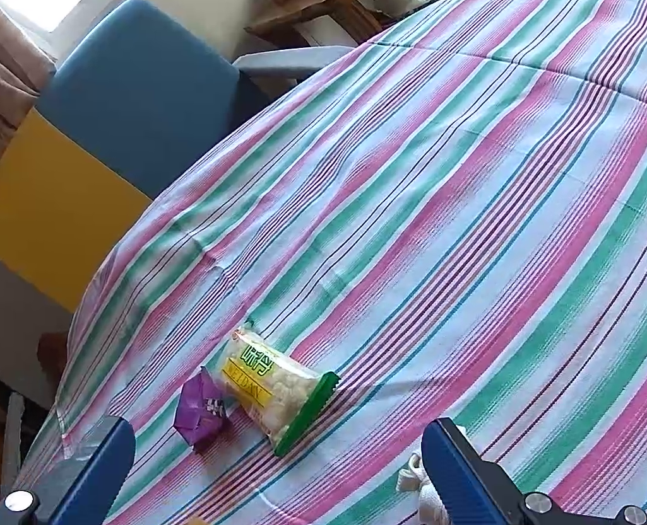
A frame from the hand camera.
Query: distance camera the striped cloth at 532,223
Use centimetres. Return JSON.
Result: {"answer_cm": 20.8}
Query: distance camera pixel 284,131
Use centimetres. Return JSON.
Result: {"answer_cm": 43.7}
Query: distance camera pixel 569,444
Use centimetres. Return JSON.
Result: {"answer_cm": 13.4}
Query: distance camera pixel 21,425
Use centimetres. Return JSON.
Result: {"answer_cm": 80.6}
